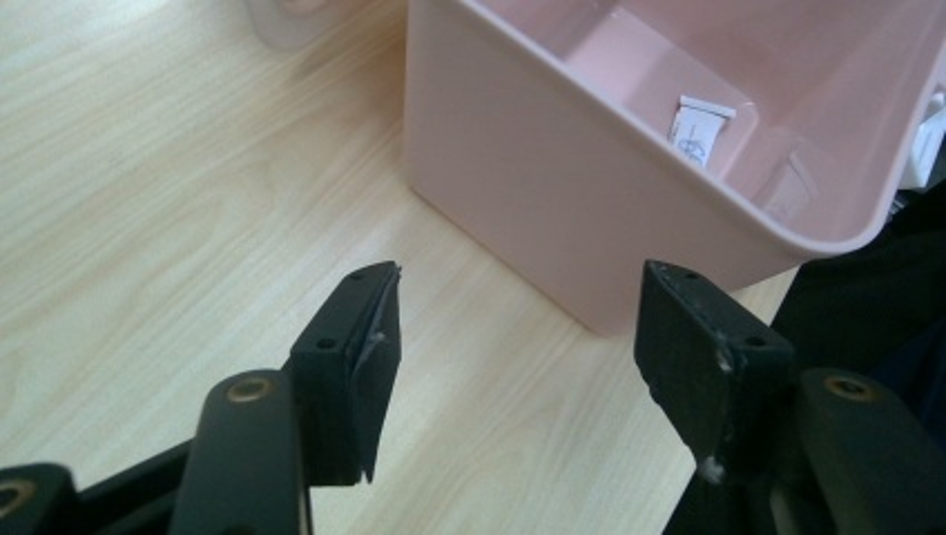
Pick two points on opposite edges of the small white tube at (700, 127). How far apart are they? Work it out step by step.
True size: about 2.6 cm
Edge pixels: (676, 113), (715, 136)
Size in the image = sqrt((715 - 676)^2 + (136 - 113)^2) = 45 px
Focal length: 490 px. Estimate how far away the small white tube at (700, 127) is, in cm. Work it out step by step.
Depth = focal length * true size / size in the image = 490 * 2.6 / 45 = 28.3 cm
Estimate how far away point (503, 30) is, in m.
0.129
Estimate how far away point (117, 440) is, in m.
0.185
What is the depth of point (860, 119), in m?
0.184
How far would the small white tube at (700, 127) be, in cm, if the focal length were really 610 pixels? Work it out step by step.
Depth = focal length * true size / size in the image = 610 * 2.6 / 45 = 35.2 cm
